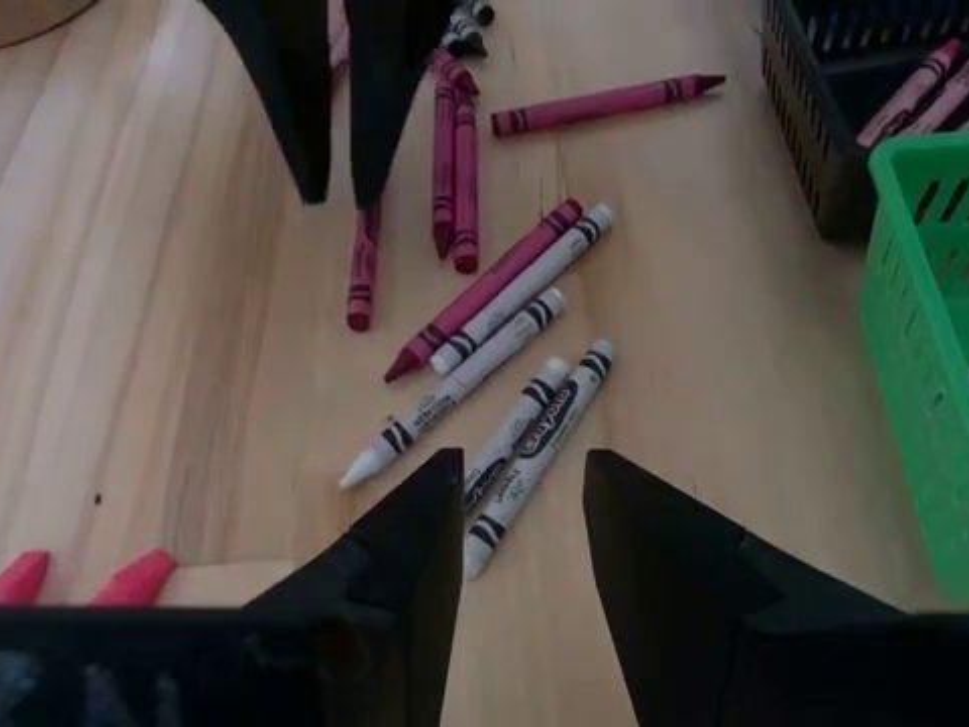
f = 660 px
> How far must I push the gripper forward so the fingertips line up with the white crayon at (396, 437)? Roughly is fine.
0.08 m
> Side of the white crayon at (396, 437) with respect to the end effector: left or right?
left
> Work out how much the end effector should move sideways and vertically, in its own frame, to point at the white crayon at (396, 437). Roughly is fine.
0.03 m to the left, 0.03 m down
